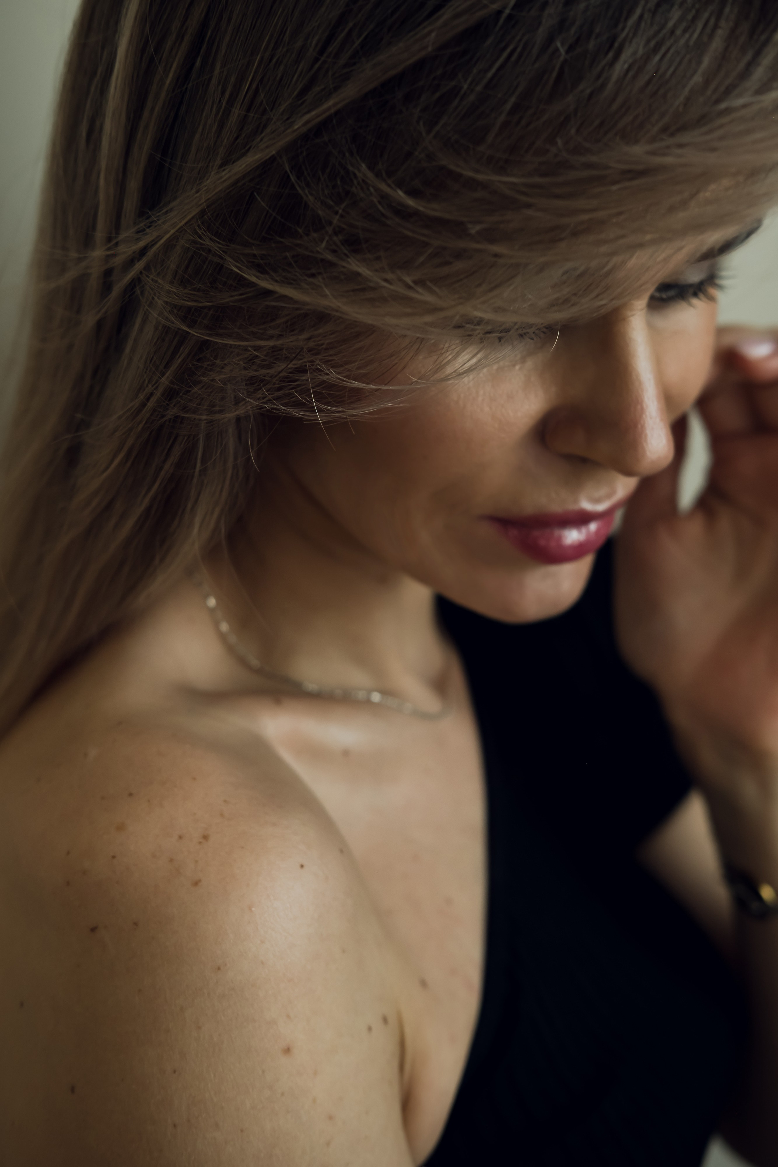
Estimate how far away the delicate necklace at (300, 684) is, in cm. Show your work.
Opposite edges: (198, 586), (445, 715)
Physical size ≈ 10.7 cm
Size in the image = √((445 − 198)² + (715 − 586)²) = 279 px
Focal length ≈ 1720 px
Depth = focal length × physical size ÷ size in the image = 1720 × 10.7 ÷ 279 = 66.0 cm
